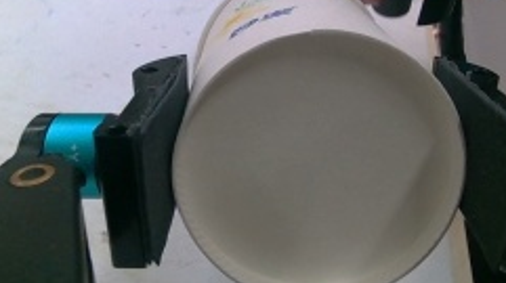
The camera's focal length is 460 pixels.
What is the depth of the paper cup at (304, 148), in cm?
8.5
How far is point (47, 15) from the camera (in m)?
0.35
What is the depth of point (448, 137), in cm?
8.3
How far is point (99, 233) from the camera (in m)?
0.21
